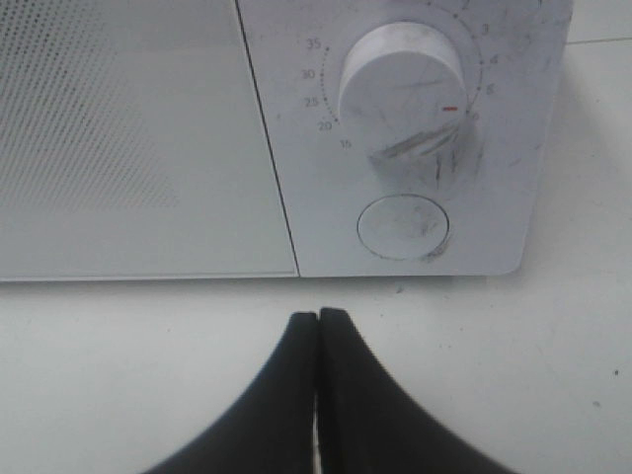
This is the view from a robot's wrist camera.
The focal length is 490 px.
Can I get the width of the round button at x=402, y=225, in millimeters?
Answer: 35 millimeters
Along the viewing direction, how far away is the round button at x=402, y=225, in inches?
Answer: 7.7 inches
